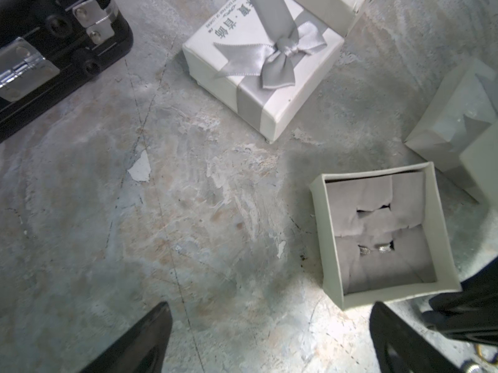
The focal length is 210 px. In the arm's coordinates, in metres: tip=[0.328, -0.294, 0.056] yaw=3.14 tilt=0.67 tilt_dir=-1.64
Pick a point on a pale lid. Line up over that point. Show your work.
Pale lid: pixel (454, 129)
Going straight down, the gripper lands at: (266, 284)
Error right in the image ≈ 0.129 m
Error up in the image ≈ 0.096 m
Image right, in the arm's axes = (cos(yaw), sin(yaw)) = (cos(3.14), sin(3.14)) = (-1.000, 0.002)
Image up, in the arm's axes = (-sin(yaw), cos(yaw)) = (-0.002, -1.000)
Move = error right · image right + error up · image up = 0.129 · (-1.000, 0.002) + 0.096 · (-0.002, -1.000) = (-0.129, -0.096) m
Goal = tip + move = (0.328, -0.294) + (-0.129, -0.096) = (0.199, -0.390) m
Distance to move = √((-0.129)² + (-0.096)²) = 0.161 m
Lined up already (within 0.02 m)? 0.161 ≥ 0.02, so no
